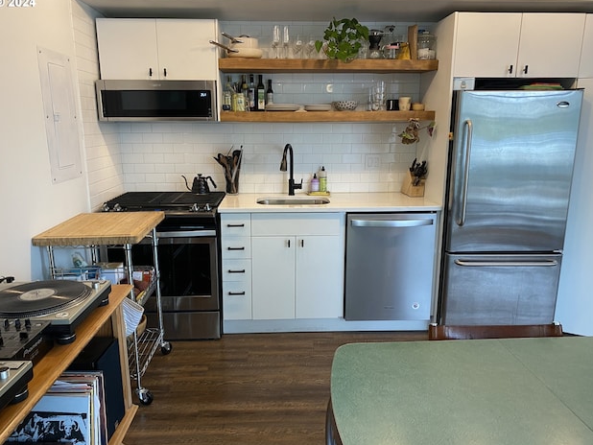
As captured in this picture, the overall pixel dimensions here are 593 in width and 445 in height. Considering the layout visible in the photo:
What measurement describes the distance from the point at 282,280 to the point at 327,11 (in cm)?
187

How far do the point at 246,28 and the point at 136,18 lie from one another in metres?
0.77

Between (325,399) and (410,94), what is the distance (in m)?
2.35

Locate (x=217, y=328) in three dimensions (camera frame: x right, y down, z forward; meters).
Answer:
(-0.55, 0.74, 3.09)

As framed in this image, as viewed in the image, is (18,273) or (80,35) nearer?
(18,273)

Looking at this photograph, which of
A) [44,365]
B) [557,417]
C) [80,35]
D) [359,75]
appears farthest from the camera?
[359,75]

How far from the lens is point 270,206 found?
2.97 m

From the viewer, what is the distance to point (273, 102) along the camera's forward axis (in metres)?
3.42

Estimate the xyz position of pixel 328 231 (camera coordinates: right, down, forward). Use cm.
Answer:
(22, 6, 301)

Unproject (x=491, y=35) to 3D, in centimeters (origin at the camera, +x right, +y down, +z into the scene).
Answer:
(124, -119, 280)

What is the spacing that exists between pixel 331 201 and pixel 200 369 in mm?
1443

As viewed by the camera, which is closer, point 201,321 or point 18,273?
point 18,273

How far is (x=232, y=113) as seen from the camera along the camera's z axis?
3081 millimetres

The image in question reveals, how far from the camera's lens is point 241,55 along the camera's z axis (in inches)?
118

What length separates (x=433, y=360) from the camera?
4.43ft

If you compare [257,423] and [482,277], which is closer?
[257,423]

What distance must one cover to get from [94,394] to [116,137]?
7.66 feet

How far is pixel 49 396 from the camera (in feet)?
4.69

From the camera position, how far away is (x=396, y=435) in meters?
1.01

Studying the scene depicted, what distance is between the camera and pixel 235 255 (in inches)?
119

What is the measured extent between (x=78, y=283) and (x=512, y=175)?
256cm

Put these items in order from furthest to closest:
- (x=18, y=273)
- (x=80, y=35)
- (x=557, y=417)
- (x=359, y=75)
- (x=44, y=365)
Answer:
(x=359, y=75)
(x=80, y=35)
(x=18, y=273)
(x=44, y=365)
(x=557, y=417)

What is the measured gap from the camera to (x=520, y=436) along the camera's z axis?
1.00 meters
